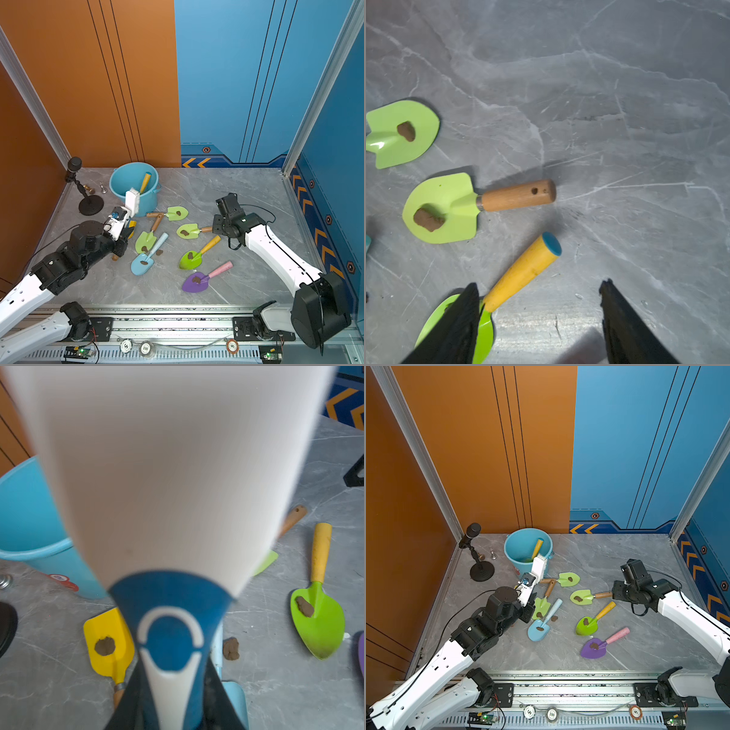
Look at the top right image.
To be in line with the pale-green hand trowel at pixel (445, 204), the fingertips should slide 116 millimeters left.
